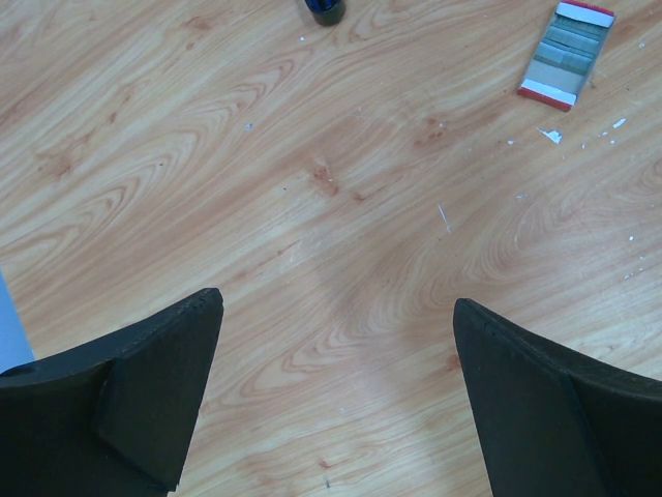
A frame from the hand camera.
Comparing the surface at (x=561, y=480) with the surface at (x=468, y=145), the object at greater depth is the surface at (x=468, y=145).
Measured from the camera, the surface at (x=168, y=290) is 34.7 centimeters away.
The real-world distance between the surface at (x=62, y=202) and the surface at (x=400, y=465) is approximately 37.6 centimeters.
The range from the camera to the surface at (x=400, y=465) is 29.8 centimeters.
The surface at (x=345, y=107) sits 31.7 centimeters from the camera.
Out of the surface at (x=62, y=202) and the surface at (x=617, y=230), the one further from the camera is the surface at (x=62, y=202).
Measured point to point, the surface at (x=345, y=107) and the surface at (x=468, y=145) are 9.8 centimeters apart.
